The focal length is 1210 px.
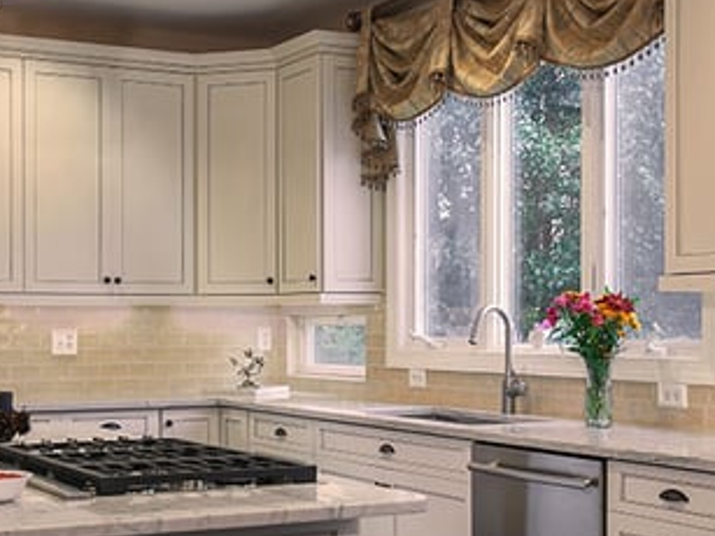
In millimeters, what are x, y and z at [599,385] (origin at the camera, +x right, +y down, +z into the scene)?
(793, 388, 4040)

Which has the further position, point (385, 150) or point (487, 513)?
point (385, 150)

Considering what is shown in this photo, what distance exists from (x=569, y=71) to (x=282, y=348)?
2.49m

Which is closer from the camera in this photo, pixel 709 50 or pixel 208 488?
pixel 208 488

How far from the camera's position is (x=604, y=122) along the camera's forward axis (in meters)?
4.44

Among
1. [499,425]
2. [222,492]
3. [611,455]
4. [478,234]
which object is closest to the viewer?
[222,492]

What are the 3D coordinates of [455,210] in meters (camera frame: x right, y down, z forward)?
(0.41, -0.24, 5.25)

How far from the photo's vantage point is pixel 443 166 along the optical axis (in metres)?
5.34

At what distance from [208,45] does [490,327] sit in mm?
2396

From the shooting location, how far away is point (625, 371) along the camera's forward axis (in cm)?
418

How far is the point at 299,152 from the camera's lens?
5628 mm

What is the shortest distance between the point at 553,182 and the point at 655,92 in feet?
1.99

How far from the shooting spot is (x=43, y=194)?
553 cm

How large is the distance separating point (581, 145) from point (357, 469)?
1.47m

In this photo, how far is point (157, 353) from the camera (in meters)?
6.14

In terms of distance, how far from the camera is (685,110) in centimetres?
368

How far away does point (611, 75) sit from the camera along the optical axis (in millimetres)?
4423

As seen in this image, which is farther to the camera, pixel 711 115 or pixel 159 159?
pixel 159 159

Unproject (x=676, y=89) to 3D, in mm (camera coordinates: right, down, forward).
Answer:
(944, -527, 3713)

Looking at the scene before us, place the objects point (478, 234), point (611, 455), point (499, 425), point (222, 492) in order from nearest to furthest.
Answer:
1. point (222, 492)
2. point (611, 455)
3. point (499, 425)
4. point (478, 234)

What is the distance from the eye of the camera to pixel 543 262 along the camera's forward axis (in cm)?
473

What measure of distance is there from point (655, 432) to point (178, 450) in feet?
5.33

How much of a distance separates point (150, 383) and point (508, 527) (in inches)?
108
